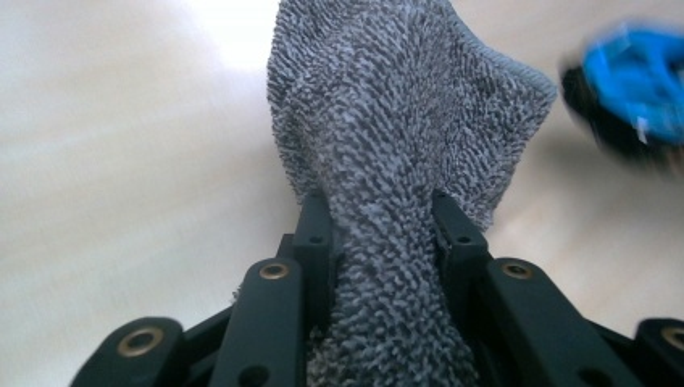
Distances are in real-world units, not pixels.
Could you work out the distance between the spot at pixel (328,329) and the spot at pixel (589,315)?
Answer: 5.4 inches
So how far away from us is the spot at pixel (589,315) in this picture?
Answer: 5.9 inches
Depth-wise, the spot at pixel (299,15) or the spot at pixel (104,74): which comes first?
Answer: the spot at pixel (299,15)
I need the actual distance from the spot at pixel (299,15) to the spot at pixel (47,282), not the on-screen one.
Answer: 5.2 inches
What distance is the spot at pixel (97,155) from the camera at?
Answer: 6.2 inches
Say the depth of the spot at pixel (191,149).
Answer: 6.5 inches
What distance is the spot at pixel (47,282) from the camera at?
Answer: 5.0 inches
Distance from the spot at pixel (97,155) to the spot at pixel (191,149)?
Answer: 1.6 inches
